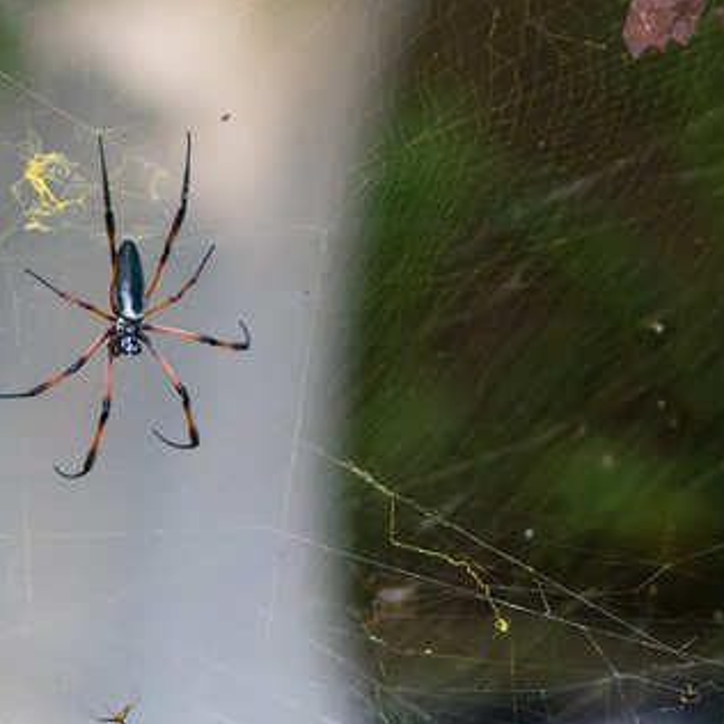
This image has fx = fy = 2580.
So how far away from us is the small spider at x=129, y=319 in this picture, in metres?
About 0.653 m.
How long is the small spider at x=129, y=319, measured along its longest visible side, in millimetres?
About 91 mm.
